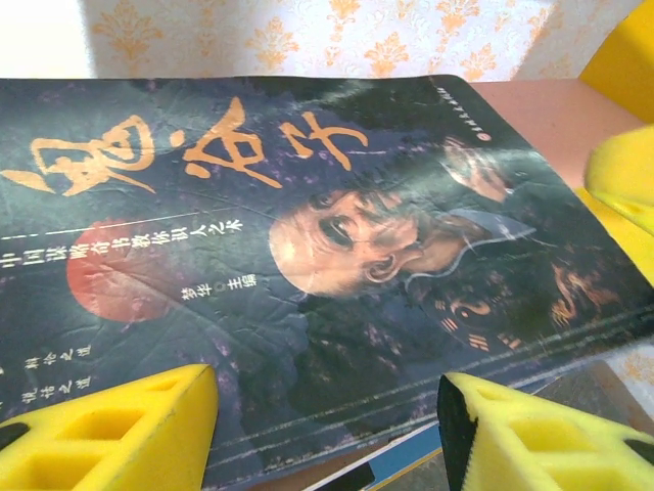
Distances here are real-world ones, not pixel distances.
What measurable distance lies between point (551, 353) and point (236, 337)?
9.4 cm

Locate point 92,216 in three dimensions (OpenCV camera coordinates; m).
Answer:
(-0.073, -0.010, 0.126)

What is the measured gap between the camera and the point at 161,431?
6.8cm

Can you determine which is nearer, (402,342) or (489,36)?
(402,342)

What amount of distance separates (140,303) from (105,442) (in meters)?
0.054

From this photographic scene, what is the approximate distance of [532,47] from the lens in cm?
54.5

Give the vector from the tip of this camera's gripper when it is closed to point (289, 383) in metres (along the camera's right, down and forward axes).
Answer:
(-0.010, 0.001, 0.011)

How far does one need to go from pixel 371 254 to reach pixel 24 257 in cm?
10.4

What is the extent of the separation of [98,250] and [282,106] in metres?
0.095

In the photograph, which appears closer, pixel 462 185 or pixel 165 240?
pixel 165 240

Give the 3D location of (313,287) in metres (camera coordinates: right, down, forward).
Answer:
(-0.003, 0.013, 0.123)

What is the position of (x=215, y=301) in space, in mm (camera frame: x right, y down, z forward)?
(-31, 16, 116)

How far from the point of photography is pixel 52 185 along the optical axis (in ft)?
0.428

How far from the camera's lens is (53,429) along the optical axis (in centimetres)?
6.7

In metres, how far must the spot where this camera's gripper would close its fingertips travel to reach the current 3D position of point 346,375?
0.016

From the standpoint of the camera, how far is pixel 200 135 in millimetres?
154

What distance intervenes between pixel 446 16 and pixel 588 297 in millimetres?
443

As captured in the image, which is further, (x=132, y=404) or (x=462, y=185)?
(x=462, y=185)

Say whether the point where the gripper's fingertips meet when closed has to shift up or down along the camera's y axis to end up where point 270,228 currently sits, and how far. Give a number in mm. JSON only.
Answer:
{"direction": "up", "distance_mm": 41}

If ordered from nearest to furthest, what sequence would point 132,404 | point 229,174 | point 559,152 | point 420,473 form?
point 132,404
point 229,174
point 559,152
point 420,473

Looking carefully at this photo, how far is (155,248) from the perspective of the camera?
123mm

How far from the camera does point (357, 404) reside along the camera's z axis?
10.4 cm

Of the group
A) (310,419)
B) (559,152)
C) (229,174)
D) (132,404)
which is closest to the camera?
(132,404)

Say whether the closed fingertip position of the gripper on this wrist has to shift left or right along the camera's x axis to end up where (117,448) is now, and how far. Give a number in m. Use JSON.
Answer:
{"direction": "left", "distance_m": 0.033}

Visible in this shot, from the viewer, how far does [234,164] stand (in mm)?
148

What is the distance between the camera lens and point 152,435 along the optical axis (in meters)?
0.065

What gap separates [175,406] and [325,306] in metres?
0.055
